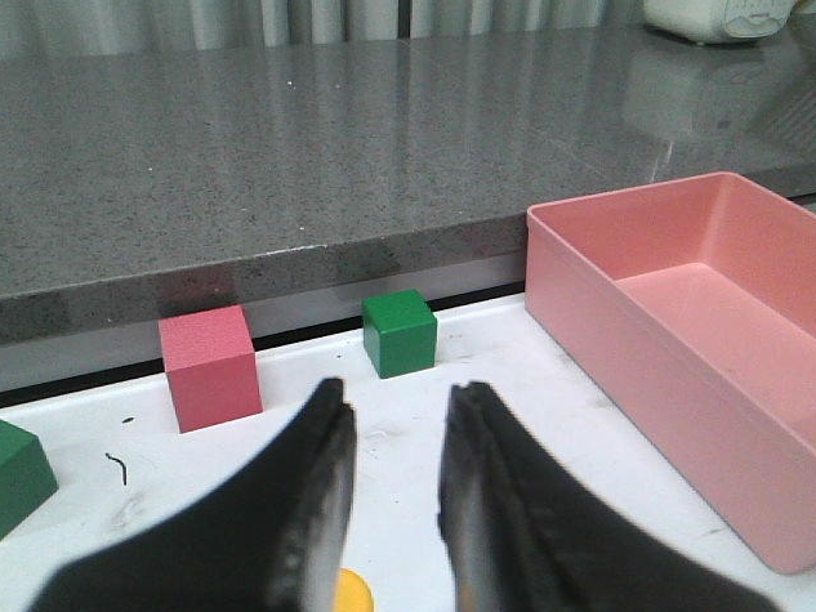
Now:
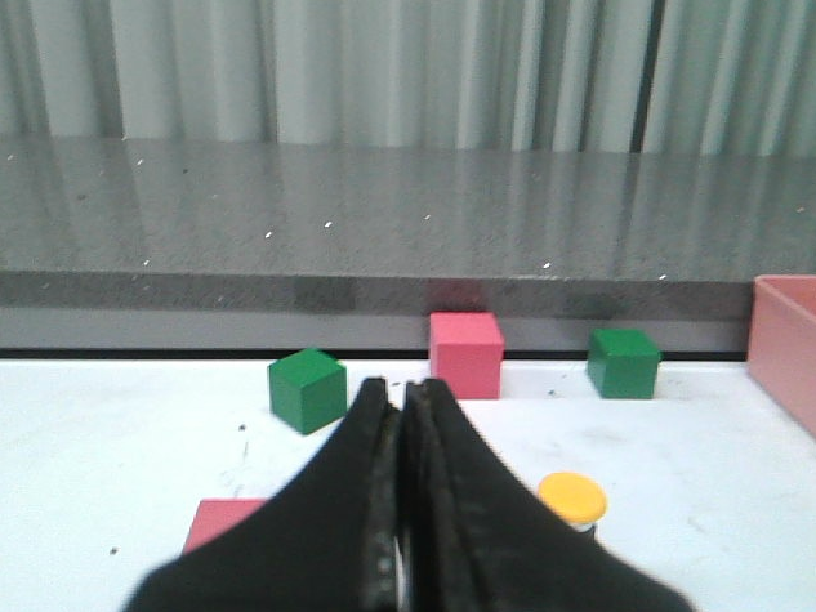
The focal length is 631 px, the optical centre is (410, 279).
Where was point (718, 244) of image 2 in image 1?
[489, 164]
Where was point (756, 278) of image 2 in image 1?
[527, 209]
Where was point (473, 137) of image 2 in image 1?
[216, 29]
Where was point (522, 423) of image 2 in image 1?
hidden
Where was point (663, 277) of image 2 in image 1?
[434, 222]
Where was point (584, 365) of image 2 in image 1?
[360, 335]
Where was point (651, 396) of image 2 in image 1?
[433, 362]
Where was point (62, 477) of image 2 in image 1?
out of view
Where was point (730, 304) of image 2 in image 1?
[504, 239]
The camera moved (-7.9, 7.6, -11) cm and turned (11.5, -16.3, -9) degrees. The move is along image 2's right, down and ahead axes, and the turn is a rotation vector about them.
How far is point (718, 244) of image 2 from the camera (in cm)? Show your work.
In image 1: (489, 164)
Lens distortion: small
Without the rotation = (489, 164) rotated by (-11.5, 16.3, 9) degrees = (689, 318)
Parallax in y = 318 - 244 = 74 px
Pixels from centre = 318 - 279 = 39 px
Depth = (focal length × move down - pixels from centre × move ahead) / parallax = (631 × 7.6 - 39 × (-11)) / 74 = (4795.6 - (-429)) / 74 = 5224.6 / 74 = 70.6 cm
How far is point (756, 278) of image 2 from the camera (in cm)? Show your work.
In image 1: (527, 209)
Lens distortion: small
Without the rotation = (527, 209) rotated by (-11.5, 16.3, 9) degrees = (729, 372)
Parallax in y = 372 - 278 = 94 px
Pixels from centre = 372 - 279 = 93 px
Depth = (focal length × move down - pixels from centre × move ahead) / parallax = (631 × 7.6 - 93 × (-11)) / 94 = (4795.6 - (-1023)) / 94 = 5818.6 / 94 = 61.9 cm
